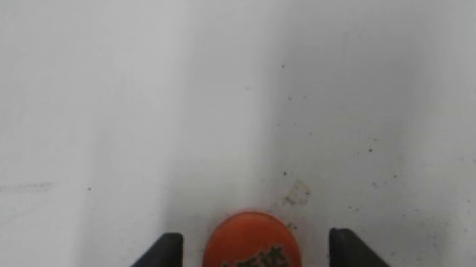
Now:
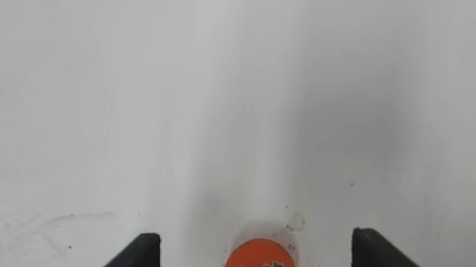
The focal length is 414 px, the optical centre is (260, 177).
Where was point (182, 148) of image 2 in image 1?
[143, 94]
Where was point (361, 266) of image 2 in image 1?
on the gripper
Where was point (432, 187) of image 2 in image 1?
out of view
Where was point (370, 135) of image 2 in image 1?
[401, 72]
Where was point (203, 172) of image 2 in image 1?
[172, 127]
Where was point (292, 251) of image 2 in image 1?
[293, 230]
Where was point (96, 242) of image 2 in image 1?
[33, 223]
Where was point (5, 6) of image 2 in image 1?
out of view
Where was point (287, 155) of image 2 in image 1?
[286, 101]
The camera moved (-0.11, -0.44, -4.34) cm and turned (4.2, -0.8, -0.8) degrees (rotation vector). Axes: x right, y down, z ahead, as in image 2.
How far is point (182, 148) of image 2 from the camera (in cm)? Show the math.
Match in image 1: (143, 94)
Lens distortion: small
Without the rotation = (143, 94) rotated by (-4.2, 0.8, 0.8) degrees = (152, 124)
Parallax in x = 152 - 182 = -30 px
Pixels from centre = 152 - 260 = -108 px
Depth = (focal length · move right - pixels from centre · move ahead) / parallax = (414 · (-0.11) - (-108) · (-4.34)) / (-30) = (-45.54 - 468.72) / (-30) = -514.26 / (-30) = 17.1 cm
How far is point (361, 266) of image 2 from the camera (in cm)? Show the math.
Match in image 1: it moves with the camera, so can't triangulate
Depth ≈ 10.8 cm
